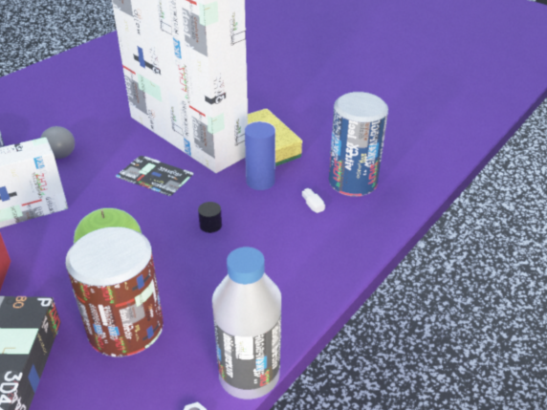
Query: How far is it from the cap at (209,217) over to the plug at (313,201)? Measure in inches. Round it.
Result: 5
Query: please estimate depth for the cap at (209,217)
Measure in inches. Round it.
Result: 29
Query: Is the can at (116,291) nearer to the camera than the plug at (313,201), or the other way round?
Result: can
Query: Can you measure the can at (116,291) to the surface at (158,59)? Measure in inches. Round it.
Result: 14
Query: Could you work out the distance between the surface at (161,179) and the surface at (314,133)? Measure in inches. Round it.
Result: 9
Query: Where along the depth axis is the surface at (225,183), counting from the camera? Measure in inches. Round it.
Result: 33
